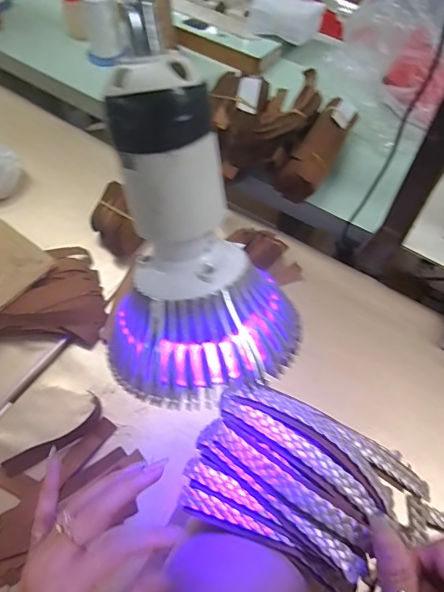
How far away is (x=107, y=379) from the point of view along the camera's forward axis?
1.505 feet

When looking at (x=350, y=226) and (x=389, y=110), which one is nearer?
(x=350, y=226)

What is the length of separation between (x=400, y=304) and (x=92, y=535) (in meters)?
0.414

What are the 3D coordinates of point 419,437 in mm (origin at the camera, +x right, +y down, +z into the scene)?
(199, 143, 441)

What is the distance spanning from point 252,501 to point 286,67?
2.199 ft

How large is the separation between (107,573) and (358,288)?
0.405 metres

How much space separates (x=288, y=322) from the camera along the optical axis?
0.659ft

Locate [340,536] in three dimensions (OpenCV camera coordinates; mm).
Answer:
(73, 149, 272)

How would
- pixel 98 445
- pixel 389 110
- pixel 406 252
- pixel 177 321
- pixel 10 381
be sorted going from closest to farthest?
pixel 177 321 < pixel 98 445 < pixel 10 381 < pixel 406 252 < pixel 389 110

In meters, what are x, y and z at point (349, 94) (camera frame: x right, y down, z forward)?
(0.177, -0.280, 0.608)

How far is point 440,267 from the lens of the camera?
50.6 centimetres

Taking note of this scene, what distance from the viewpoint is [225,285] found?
0.176 meters

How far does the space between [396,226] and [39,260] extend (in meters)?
0.397

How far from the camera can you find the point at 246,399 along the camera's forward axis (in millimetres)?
314

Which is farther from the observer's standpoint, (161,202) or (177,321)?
(177,321)

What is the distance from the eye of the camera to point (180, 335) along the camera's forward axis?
17.7cm

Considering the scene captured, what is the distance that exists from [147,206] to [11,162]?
1.712ft

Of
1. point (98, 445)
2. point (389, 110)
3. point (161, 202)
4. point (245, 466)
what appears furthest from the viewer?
point (389, 110)

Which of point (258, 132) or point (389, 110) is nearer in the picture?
point (258, 132)

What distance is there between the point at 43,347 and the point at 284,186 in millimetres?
342

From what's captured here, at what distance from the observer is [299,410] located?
303mm

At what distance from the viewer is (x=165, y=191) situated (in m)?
0.152

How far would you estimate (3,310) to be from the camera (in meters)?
0.478
